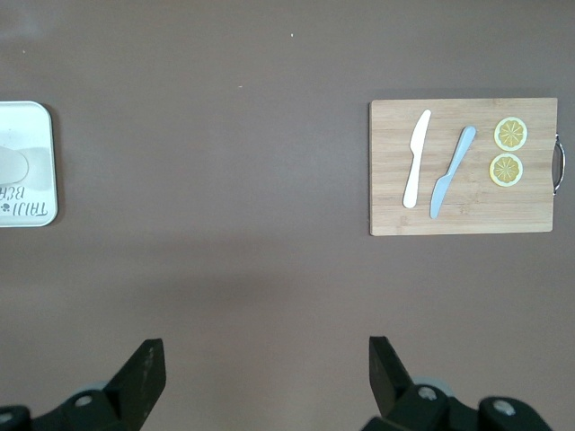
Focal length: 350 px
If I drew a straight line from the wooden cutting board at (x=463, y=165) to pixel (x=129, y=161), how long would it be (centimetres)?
59.4 centimetres
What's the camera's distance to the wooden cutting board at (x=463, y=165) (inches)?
24.2 inches
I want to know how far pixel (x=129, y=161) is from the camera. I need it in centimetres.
62.0 centimetres
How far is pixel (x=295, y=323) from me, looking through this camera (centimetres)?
64.6 centimetres
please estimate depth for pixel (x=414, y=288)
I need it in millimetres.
643 millimetres
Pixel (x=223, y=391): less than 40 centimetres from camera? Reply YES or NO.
NO
